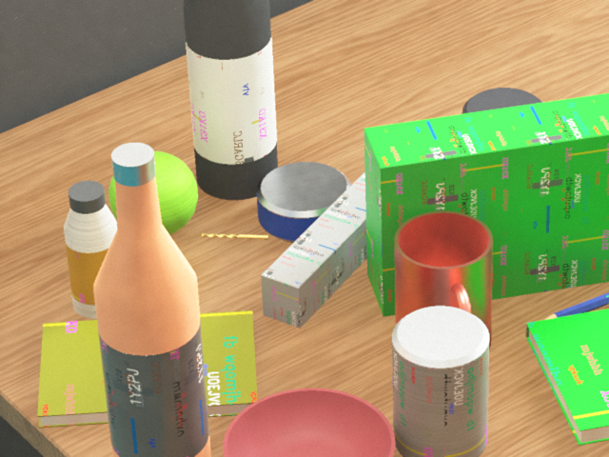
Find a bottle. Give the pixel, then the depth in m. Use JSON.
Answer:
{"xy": [149, 325], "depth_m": 1.639}

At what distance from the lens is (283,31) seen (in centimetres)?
230.6

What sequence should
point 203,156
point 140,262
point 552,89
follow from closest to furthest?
point 140,262, point 203,156, point 552,89

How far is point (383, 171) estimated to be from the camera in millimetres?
1835

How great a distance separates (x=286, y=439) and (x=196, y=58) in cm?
38.3

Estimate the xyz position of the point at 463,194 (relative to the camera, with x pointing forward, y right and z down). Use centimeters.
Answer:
(186.5, 13.1, -2.8)

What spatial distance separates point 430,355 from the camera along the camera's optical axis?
170.6 cm

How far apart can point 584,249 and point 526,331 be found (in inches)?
3.65

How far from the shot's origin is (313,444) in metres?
1.790

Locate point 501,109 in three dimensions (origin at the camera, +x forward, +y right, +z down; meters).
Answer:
(1.894, 0.165, -0.099)

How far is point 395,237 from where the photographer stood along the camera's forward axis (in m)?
1.837

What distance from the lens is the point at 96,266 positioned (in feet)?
6.242

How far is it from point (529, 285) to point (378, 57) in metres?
0.409

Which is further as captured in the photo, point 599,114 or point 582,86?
point 582,86

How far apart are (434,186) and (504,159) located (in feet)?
0.201

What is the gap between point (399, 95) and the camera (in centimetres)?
220.2

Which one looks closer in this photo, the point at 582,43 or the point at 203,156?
the point at 203,156

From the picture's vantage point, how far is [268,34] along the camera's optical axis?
1998 mm
